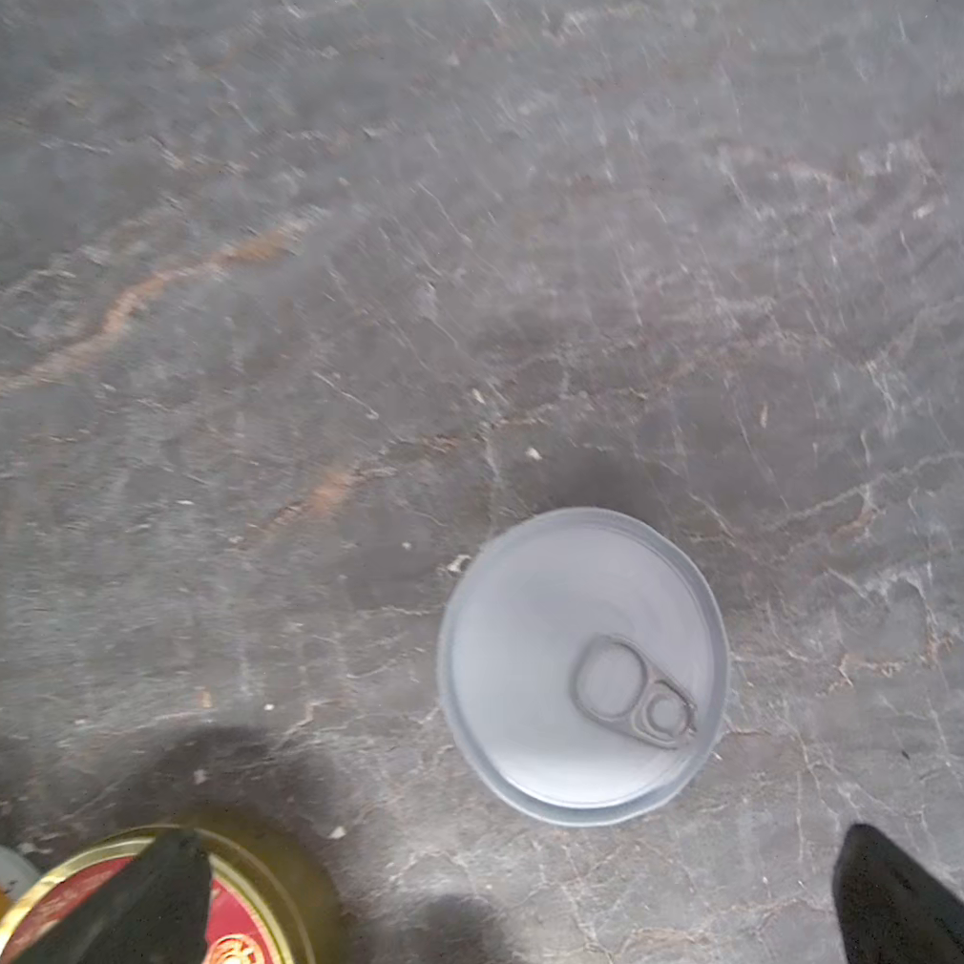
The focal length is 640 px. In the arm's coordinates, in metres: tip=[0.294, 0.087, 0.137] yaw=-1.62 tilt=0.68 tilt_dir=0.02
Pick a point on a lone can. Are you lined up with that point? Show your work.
Lone can: at (580, 664)
Going straight down, the gripper lands at: (531, 782)
Offset right in the image ~ 0.013 m
Offset up in the image ~ 0.028 m
Image right, in the arm's axes = (cos(yaw), sin(yaw)) = (cos(-1.62), sin(-1.62)) = (-0.049, -0.999)
Image up, in the arm's axes = (-sin(yaw), cos(yaw)) = (0.999, -0.049)
Move = offset right * image right + offset up * image up = 0.013 * (-0.049, -0.999) + 0.028 * (0.999, -0.049) = (0.027, -0.014) m
New position = tip + move = (0.294, 0.087) + (0.027, -0.014) = (0.321, 0.073) m
Distance to move = sqrt(0.027**2 + (-0.014)**2) = 0.030 m
Lined up (within 0.02 m)? 0.030 >= 0.02, so no
